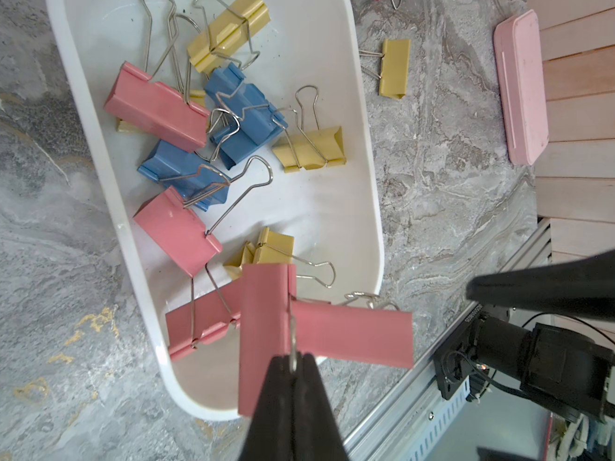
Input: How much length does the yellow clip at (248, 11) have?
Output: About 2.0 inches
